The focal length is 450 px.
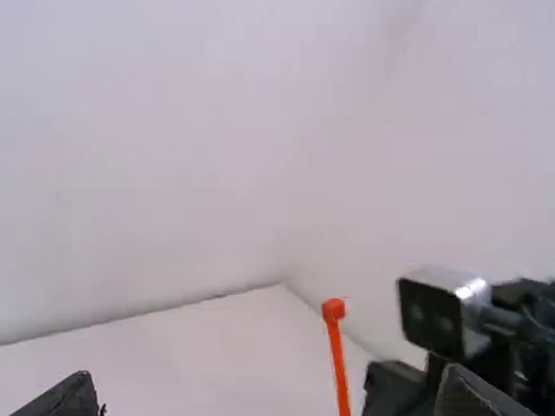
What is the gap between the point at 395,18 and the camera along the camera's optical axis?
2.921 ft

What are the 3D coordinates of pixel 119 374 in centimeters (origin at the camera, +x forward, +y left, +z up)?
(58.1, 21.2, -22.3)

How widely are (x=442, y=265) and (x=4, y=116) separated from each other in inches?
32.10

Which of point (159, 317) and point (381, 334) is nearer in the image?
point (159, 317)

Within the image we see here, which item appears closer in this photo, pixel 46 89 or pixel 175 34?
pixel 46 89

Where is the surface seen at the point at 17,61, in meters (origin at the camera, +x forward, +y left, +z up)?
(0.406, 0.238, 0.135)

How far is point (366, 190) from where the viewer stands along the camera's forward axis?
101.7cm

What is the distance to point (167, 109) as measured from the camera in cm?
56.9

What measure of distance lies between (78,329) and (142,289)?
12.1 cm

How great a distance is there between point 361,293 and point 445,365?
2.634 ft

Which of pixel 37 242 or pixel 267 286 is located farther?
pixel 267 286

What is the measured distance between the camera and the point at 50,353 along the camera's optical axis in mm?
555

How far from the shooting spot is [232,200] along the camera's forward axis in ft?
2.571

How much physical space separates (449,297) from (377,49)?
2.543 feet

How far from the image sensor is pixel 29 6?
39.1cm

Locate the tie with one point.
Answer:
[339,376]

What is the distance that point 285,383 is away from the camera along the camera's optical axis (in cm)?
74.7

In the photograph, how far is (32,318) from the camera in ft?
1.868
